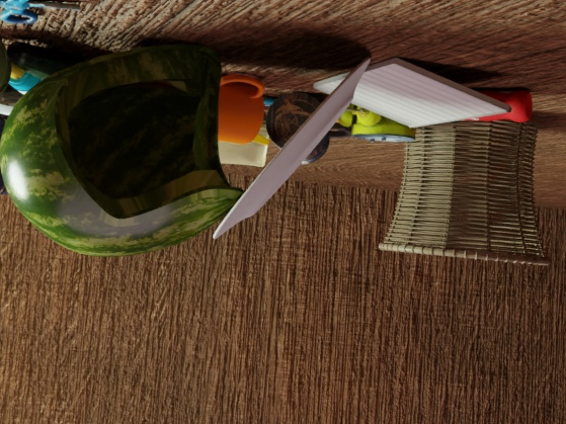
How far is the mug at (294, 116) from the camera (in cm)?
125.8
